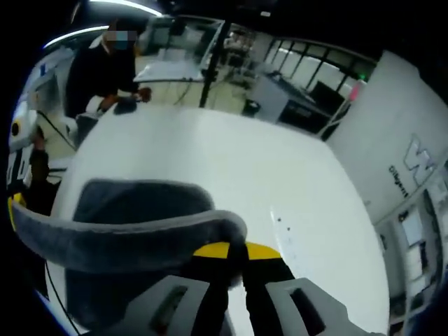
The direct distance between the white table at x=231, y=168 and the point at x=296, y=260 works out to 0.29 m.
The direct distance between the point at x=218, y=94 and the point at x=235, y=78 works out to 1.35 m.
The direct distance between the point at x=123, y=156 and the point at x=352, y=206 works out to 0.86 m.
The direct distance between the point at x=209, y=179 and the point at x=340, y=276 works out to 0.47 m.
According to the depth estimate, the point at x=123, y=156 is 0.30 m from the camera.
